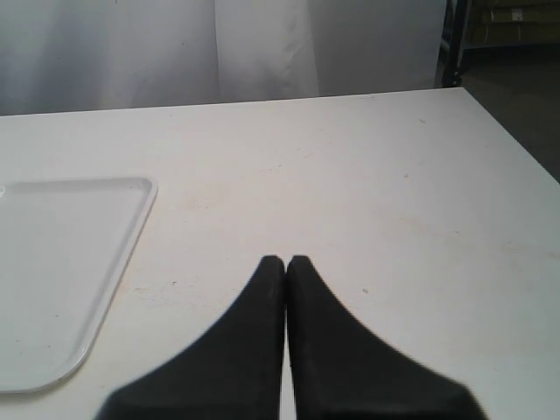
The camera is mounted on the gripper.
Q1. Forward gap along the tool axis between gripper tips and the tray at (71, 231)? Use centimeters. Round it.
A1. Approximately 29 centimeters.

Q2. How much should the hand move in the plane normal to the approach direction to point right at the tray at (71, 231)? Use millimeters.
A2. Left: 206 millimeters and down: 115 millimeters.

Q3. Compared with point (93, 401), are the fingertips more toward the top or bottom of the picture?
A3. Top.

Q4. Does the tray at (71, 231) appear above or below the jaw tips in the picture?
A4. Above.

